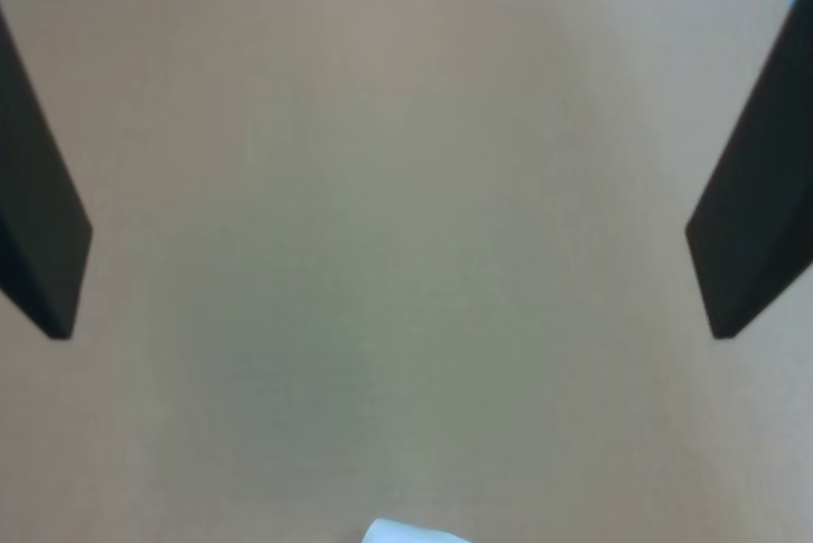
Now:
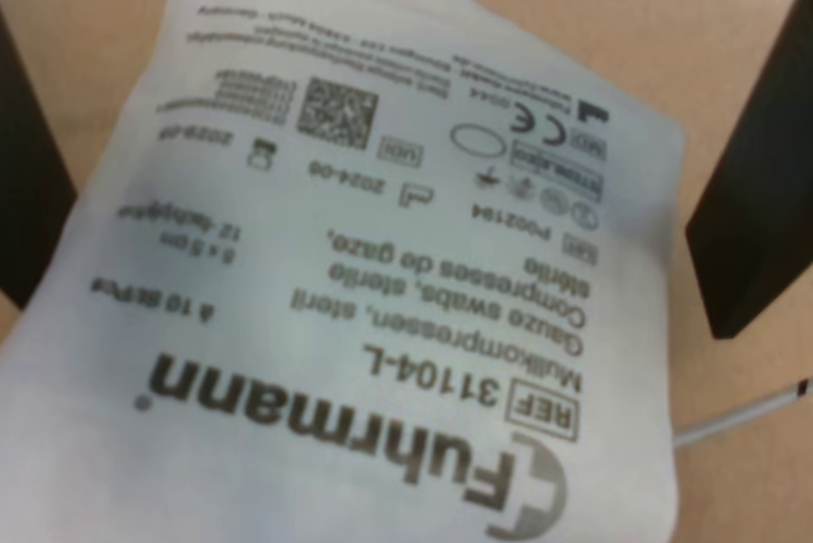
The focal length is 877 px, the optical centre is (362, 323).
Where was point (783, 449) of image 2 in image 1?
out of view
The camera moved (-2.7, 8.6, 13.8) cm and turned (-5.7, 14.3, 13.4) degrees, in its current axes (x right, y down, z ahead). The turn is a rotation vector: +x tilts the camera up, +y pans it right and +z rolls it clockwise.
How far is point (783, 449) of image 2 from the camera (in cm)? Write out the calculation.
Same point in image 1: out of view, so can't triangulate
Depth by eye ≈ 12.7 cm
